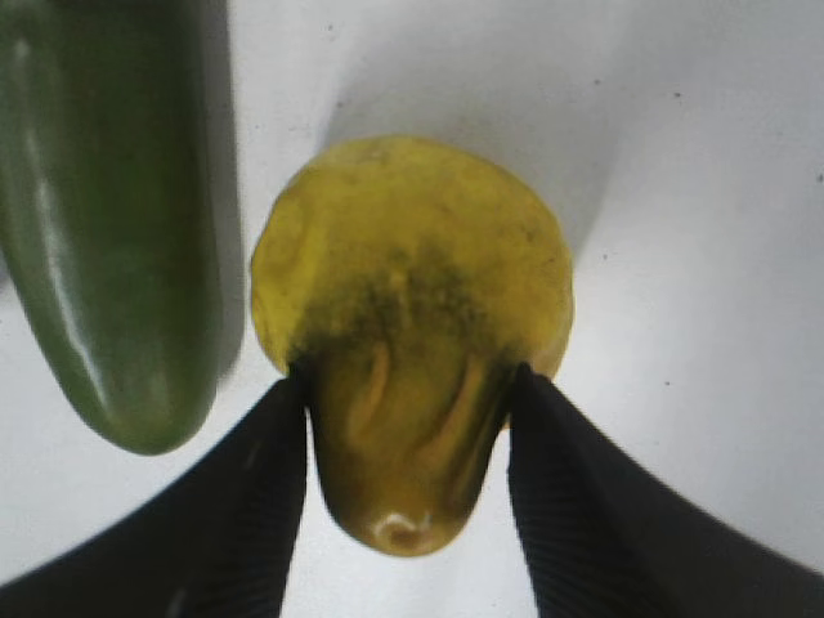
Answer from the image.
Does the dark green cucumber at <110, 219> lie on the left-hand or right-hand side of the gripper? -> left
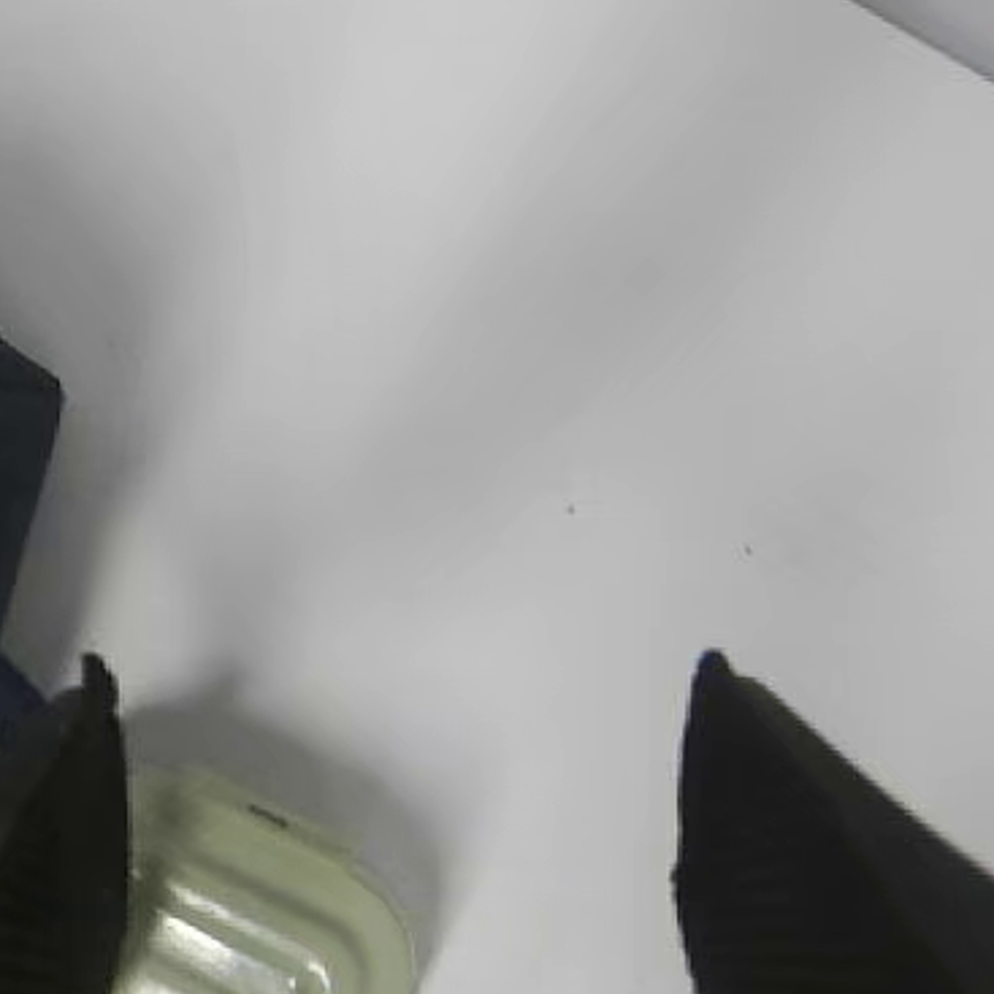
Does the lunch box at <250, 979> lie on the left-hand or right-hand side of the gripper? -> left
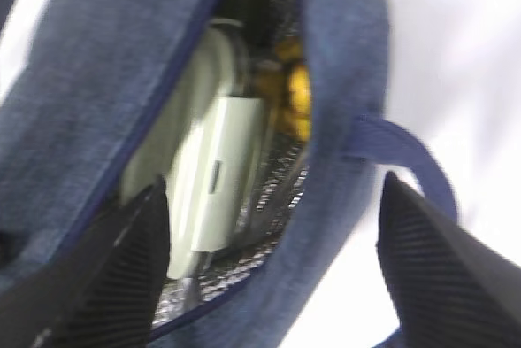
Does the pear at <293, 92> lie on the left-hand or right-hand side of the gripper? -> right
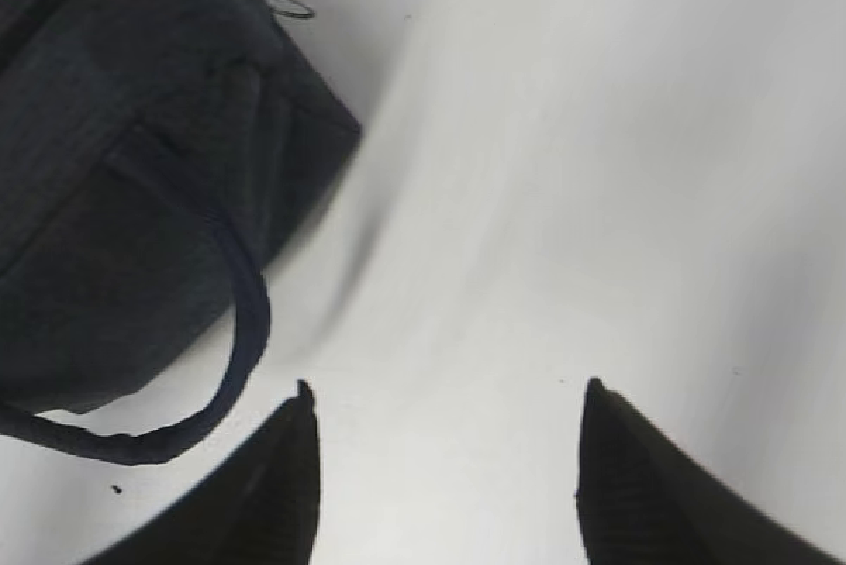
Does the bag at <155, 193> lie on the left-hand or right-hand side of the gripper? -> left
